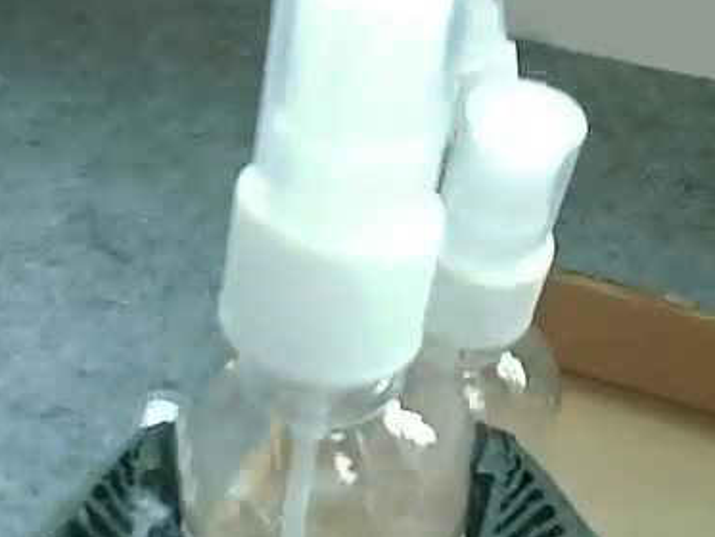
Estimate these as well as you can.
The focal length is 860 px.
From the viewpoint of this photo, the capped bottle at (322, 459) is 3.8 inches away.
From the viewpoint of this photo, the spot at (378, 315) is 3.2 inches away.
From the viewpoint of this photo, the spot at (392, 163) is 3.0 inches away.
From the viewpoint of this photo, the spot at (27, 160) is 14.0 inches away.
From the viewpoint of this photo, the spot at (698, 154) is 13.3 inches away.
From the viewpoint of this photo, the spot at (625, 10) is 14.5 inches away.
